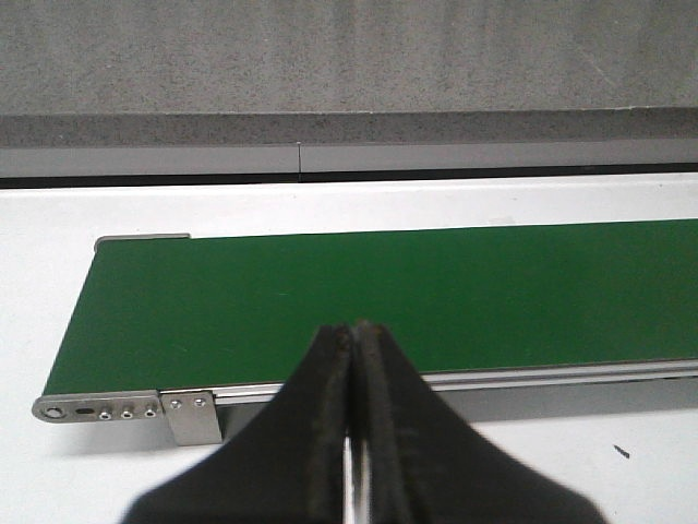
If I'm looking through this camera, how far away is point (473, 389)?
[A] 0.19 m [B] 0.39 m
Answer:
[B]
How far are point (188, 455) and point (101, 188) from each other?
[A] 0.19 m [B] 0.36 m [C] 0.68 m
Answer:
[B]
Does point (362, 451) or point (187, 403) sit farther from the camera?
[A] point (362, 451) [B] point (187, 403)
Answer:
[B]
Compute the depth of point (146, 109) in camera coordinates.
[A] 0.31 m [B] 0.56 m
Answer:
[B]
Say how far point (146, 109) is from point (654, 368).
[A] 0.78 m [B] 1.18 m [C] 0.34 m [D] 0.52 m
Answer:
[D]
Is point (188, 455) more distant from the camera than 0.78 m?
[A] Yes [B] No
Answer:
[B]
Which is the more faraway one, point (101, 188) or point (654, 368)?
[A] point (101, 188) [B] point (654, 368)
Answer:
[A]
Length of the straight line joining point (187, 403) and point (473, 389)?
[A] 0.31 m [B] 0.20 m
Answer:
[B]
